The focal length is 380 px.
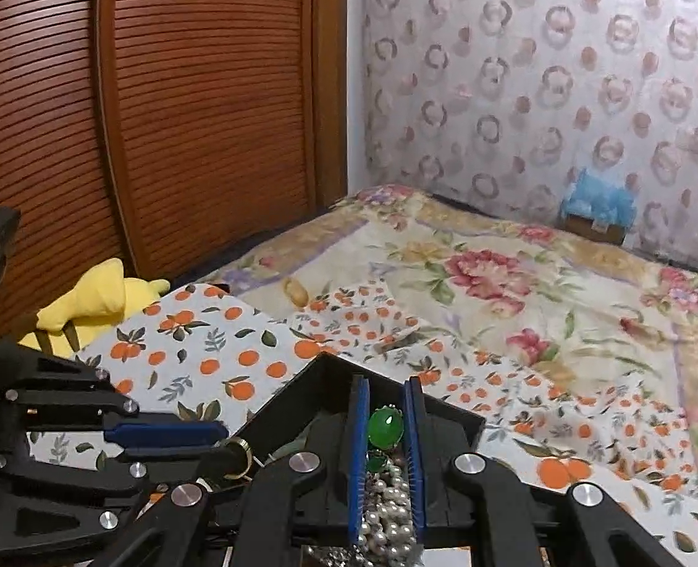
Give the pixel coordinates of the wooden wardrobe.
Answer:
(79, 96)

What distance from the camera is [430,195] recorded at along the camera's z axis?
143.8 centimetres

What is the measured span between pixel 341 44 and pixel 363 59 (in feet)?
0.602

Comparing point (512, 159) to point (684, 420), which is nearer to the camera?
point (684, 420)

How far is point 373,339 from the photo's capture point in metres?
0.775

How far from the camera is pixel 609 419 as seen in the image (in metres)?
0.463

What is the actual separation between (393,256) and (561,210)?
116.9 cm

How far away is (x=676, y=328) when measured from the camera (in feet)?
2.433

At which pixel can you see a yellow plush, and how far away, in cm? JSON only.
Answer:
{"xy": [92, 299], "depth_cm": 58.5}

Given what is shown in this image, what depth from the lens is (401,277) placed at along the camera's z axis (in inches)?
39.80

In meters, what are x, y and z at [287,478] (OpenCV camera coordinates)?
(-0.014, 0.041, 0.073)

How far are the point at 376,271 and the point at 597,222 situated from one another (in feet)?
3.910

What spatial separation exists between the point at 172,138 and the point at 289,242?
0.446 meters

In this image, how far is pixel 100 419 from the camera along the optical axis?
14.5cm

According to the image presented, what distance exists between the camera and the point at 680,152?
3.966 ft

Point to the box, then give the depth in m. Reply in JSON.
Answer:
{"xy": [296, 392], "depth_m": 0.260}

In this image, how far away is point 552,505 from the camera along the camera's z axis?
63mm

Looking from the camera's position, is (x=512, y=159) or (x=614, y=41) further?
(x=512, y=159)

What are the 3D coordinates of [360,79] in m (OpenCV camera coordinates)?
(0.045, -1.224, 2.062)

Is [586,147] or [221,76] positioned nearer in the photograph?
[221,76]

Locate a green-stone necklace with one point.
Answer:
(385, 427)
